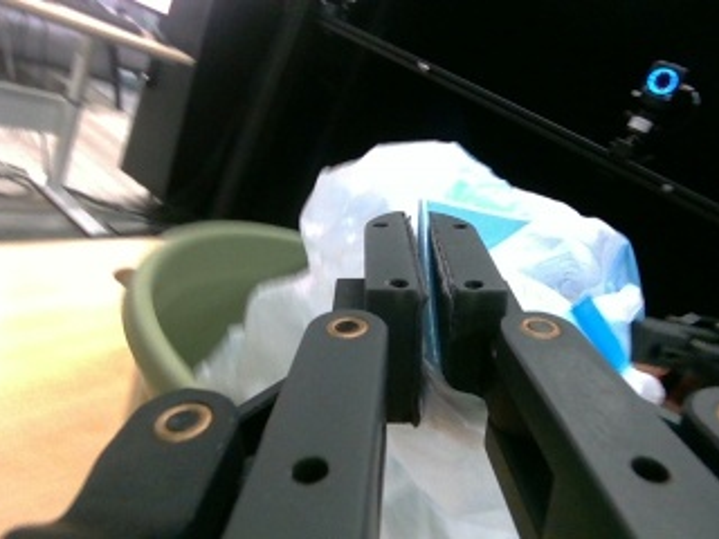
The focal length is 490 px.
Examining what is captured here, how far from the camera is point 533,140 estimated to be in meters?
1.198

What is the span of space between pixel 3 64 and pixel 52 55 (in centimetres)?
28.6

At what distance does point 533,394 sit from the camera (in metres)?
0.064

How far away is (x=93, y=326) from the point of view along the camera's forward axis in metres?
0.469

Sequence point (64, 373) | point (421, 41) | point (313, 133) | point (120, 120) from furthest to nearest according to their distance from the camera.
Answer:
point (120, 120)
point (313, 133)
point (421, 41)
point (64, 373)

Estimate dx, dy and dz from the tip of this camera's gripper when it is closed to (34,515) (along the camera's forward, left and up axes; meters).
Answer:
(0.192, 0.204, -0.152)

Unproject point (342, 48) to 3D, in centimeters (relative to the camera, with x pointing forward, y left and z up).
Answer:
(149.3, 4.9, 67.7)

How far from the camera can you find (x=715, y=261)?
1039 mm

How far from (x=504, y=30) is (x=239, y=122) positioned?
933mm

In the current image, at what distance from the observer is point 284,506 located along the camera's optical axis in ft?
0.157

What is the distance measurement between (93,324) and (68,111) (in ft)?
5.610

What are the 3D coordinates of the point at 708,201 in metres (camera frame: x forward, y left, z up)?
(1.022, -0.768, 0.151)

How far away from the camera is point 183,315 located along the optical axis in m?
0.272

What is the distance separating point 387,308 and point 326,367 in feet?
0.068

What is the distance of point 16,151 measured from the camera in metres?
2.091

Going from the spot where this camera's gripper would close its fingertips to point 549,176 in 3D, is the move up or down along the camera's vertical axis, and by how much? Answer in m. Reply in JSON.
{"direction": "up", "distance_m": 0.228}

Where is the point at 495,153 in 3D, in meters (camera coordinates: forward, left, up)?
(1.258, -0.357, 0.303)

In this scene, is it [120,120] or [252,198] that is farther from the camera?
[120,120]

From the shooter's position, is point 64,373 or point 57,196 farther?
point 57,196

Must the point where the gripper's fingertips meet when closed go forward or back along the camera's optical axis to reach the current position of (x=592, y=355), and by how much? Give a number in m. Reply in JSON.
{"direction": "back", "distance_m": 0.039}

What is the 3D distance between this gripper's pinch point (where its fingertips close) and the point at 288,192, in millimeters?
1605

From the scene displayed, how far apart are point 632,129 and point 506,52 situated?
36.8cm

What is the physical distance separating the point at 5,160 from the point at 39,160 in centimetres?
11.9

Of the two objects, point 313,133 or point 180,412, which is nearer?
point 180,412

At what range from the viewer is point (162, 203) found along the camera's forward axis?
2.018m

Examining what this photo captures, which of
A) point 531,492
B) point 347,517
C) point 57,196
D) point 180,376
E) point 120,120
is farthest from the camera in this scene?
point 120,120

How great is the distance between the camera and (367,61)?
1.451m
